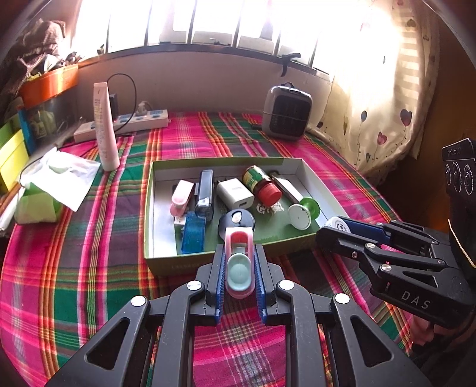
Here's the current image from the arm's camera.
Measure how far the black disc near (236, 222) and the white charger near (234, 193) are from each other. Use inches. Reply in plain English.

About 1.8 in, straight-line.

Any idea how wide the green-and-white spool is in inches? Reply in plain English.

Around 1.2 in across.

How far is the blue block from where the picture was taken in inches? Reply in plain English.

Depth: 7.1 in.

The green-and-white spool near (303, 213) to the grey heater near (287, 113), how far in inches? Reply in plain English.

That's roughly 11.5 in.

